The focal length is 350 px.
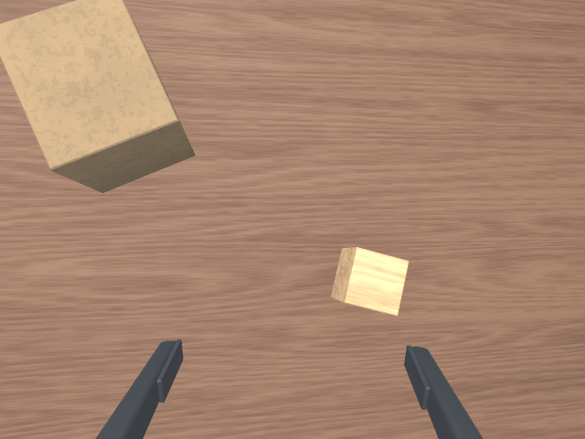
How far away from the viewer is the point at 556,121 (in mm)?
306

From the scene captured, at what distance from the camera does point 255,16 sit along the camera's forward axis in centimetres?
27.7

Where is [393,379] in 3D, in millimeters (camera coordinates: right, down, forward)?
(76, 119, 264)

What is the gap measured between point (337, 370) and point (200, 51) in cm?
26.0

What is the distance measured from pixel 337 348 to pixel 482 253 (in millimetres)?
139

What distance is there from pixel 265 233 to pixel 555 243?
24.2cm

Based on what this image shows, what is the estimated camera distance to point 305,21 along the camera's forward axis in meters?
0.283

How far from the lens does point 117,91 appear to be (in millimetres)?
188

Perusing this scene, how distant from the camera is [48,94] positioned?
0.600ft

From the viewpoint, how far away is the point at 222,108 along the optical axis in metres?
0.266

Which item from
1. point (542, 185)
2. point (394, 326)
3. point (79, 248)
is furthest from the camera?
point (542, 185)

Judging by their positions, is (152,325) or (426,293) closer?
(152,325)

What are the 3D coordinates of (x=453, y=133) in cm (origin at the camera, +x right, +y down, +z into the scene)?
(13.3, -7.1, 29.1)

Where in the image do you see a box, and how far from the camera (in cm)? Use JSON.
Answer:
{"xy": [92, 93], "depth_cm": 18.6}

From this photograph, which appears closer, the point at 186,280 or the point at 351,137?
the point at 186,280

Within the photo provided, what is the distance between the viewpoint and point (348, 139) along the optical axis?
278 mm

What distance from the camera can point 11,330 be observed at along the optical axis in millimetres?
232

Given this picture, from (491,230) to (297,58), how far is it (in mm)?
209

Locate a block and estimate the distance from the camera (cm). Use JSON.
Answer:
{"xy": [370, 280], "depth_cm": 23.1}
